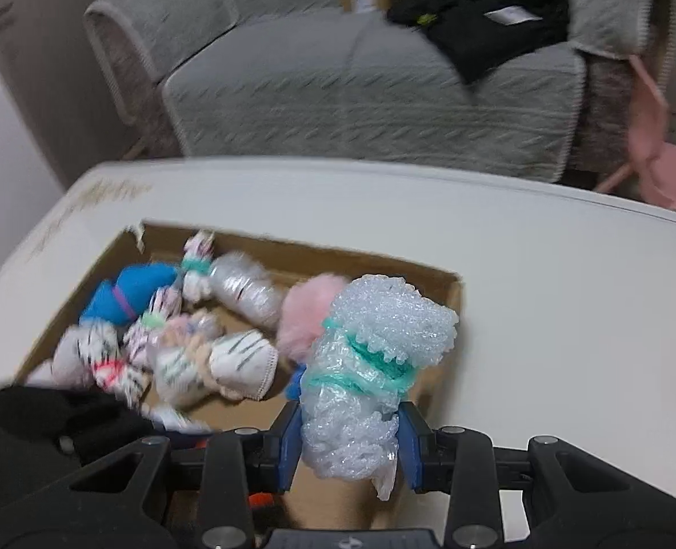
Determine whether the spot at pixel [423, 97] is located at a distance greater than 63 in from the camera. -> no
Depth check: which is nearer the camera, the spot at pixel [136, 188] or the spot at pixel [112, 318]? Answer in a sentence. -> Between the spot at pixel [136, 188] and the spot at pixel [112, 318], the lens is nearest to the spot at pixel [112, 318].
Camera-to-spot at pixel [448, 39] range? Answer in a sentence. -> Measured from the camera, the spot at pixel [448, 39] is 29.6 in away.
I'd like the distance from the camera to the spot at pixel [497, 456]. Answer in a sentence. -> The spot at pixel [497, 456] has a depth from the camera of 3.4 in.
When you look at this picture and think about how far things are from the camera, which would you say is nearer, the spot at pixel [226, 273] or the spot at pixel [390, 393]? Answer in a sentence. -> The nearer to the camera, of the spot at pixel [226, 273] and the spot at pixel [390, 393], is the spot at pixel [390, 393].
Between the spot at pixel [112, 318] and the spot at pixel [423, 97], what's the distance? Answer in a sentence. -> The segment joining the spot at pixel [112, 318] and the spot at pixel [423, 97] has a length of 30.5 in.
How far is the spot at pixel [497, 456] from the spot at pixel [136, 188]? Answer in a sentence. -> The 3D distance between the spot at pixel [497, 456] and the spot at pixel [136, 188] comes to 19.6 in.
